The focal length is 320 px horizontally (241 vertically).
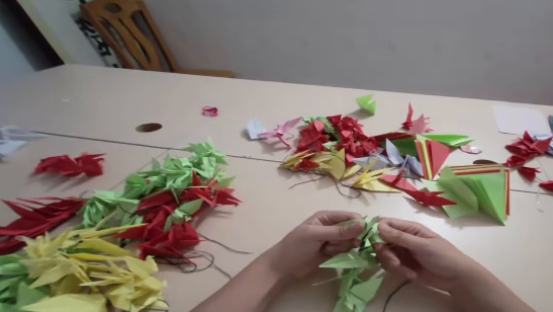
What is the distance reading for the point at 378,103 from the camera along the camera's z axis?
2.743 ft

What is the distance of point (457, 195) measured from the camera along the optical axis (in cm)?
45.3

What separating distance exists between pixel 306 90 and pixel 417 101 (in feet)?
1.054

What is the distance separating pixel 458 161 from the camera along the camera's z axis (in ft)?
1.897

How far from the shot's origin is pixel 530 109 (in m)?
0.800

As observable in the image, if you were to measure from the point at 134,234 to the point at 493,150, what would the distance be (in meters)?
0.675

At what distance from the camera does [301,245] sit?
1.047ft

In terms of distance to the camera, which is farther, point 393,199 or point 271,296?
point 393,199

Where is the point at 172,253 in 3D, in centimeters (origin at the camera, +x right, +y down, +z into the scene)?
(-12.8, 16.1, 40.8)

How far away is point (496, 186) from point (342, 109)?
47.4cm

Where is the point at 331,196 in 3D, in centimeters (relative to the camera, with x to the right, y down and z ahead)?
(8.9, 8.7, 50.6)

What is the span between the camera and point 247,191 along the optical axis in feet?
1.749

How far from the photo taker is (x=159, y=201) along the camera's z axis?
0.480 metres

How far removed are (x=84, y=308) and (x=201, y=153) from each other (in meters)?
0.334

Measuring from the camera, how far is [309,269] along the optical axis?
1.112 ft

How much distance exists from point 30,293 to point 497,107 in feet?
3.401

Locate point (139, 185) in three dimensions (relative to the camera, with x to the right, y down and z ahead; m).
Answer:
(-0.191, 0.057, 0.491)

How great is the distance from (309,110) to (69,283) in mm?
647

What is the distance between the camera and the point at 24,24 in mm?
1814
